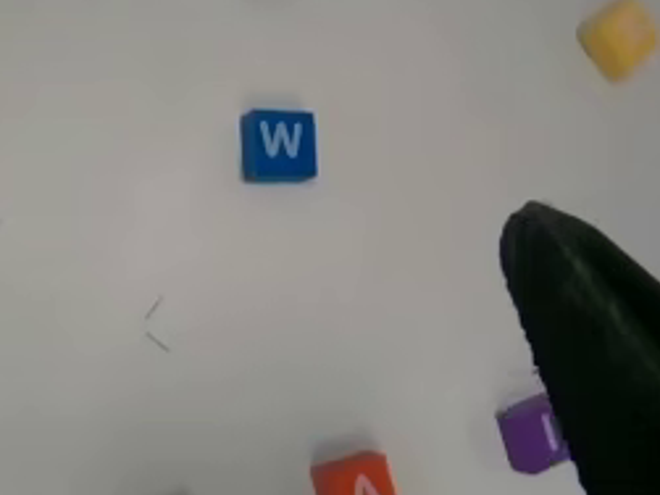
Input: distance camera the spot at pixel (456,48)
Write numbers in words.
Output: Forty-five centimetres
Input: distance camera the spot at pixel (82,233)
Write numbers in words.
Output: Thirty-five centimetres
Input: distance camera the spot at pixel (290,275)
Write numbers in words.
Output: Thirty-nine centimetres
